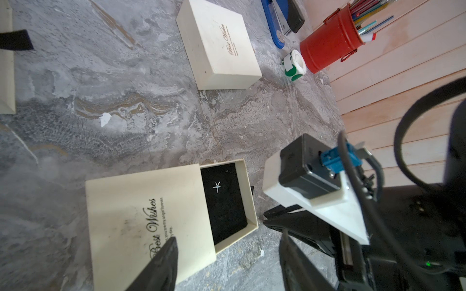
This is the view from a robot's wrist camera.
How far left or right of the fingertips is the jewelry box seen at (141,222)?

Around 5.9cm to the left.

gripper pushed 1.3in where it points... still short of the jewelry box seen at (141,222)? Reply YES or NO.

NO

